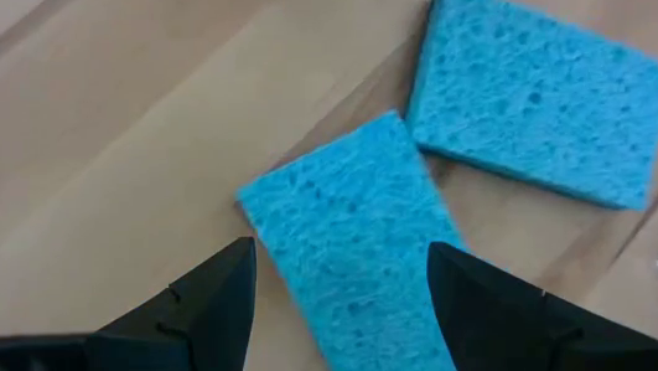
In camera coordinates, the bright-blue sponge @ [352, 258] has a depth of 15.0 centimetres.
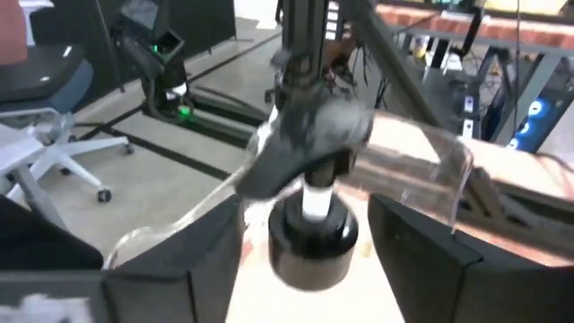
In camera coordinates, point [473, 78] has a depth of 204.9 centimetres.
